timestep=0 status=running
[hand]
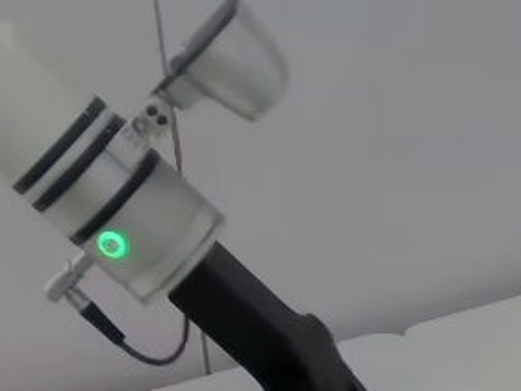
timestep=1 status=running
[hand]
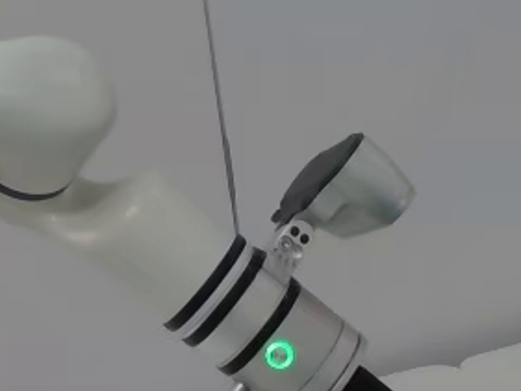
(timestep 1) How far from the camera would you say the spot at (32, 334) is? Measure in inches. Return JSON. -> {"value_in": 33.5}
